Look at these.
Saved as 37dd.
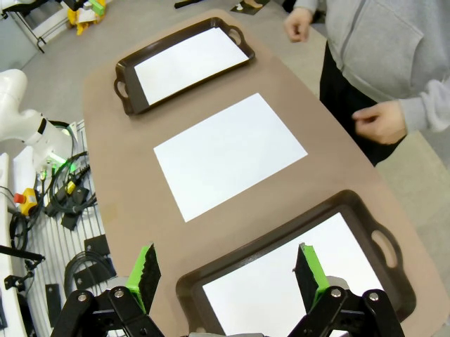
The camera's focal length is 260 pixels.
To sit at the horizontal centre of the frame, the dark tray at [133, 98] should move right.
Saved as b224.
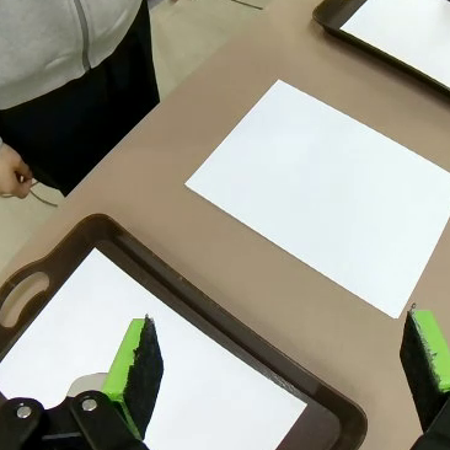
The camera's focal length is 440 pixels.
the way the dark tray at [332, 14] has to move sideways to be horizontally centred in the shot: left.
